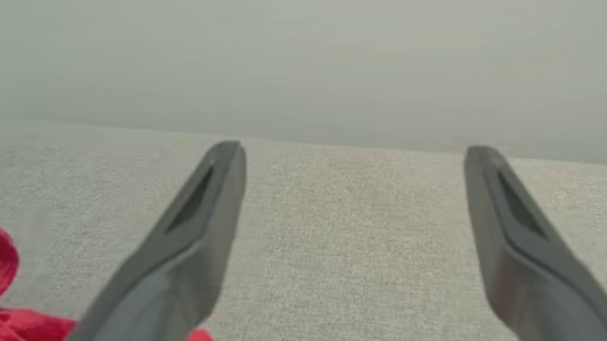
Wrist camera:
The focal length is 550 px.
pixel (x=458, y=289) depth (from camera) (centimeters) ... 33.7
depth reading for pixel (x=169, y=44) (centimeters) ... 74.8
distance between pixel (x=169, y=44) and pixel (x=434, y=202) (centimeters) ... 47.3
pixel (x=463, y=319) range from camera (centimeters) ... 31.6
